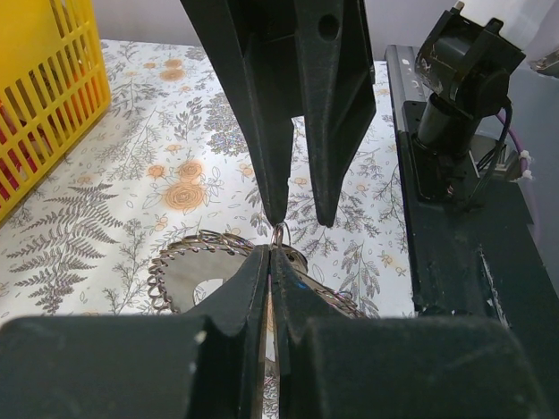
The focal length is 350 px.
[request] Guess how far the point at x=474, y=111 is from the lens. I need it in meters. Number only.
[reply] 0.352
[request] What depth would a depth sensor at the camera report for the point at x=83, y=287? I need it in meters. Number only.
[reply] 0.301
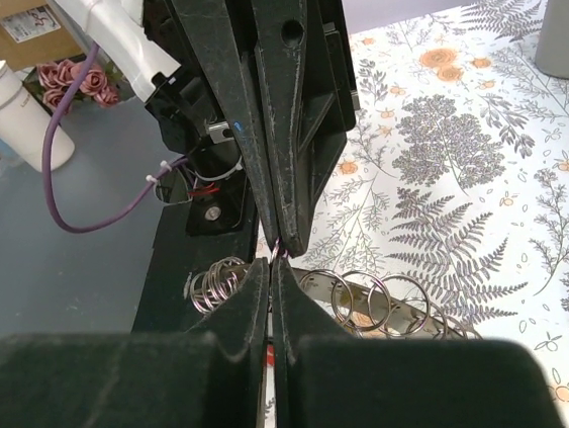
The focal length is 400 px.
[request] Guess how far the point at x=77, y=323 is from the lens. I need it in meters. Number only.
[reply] 0.423
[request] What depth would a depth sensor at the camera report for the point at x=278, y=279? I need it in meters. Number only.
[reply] 0.117
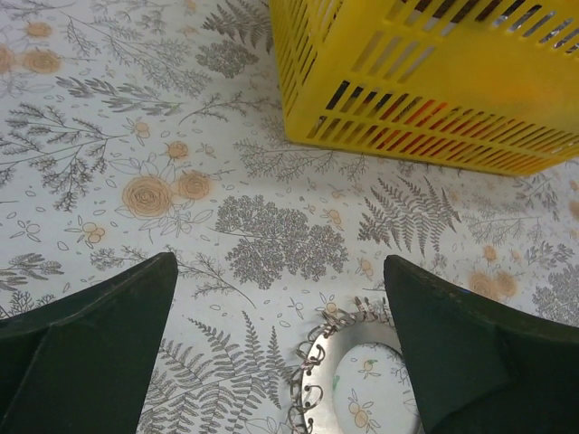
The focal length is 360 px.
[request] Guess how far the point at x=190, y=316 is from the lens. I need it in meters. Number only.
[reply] 0.272
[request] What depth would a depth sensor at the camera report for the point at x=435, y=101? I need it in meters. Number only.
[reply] 0.320
